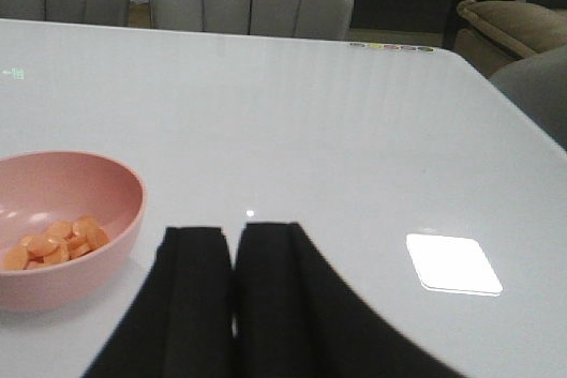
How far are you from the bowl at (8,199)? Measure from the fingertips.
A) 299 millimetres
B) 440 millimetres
A
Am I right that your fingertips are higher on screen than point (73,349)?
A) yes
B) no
A
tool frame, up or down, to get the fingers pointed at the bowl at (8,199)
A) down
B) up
A
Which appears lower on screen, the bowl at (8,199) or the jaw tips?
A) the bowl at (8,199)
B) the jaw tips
B
